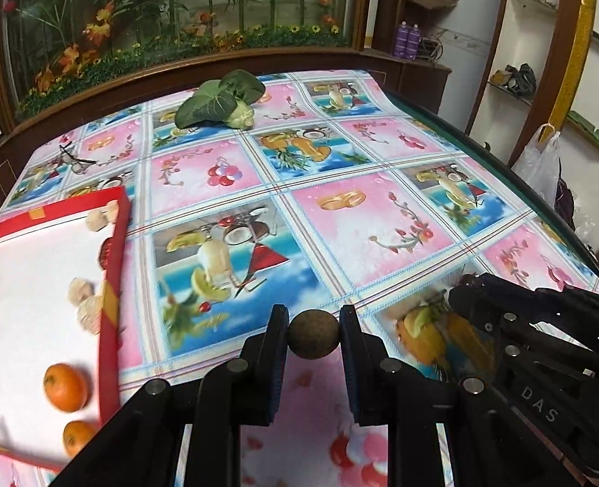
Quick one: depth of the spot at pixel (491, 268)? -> ~0.211 m
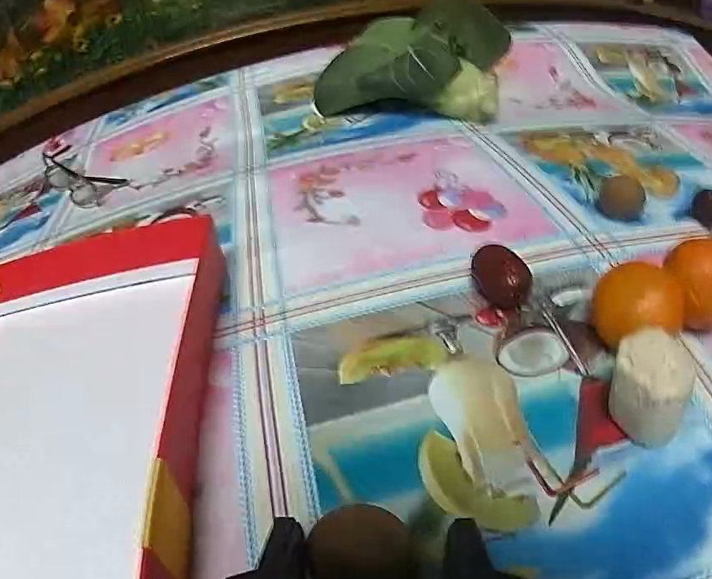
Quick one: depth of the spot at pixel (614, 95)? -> ~0.359 m
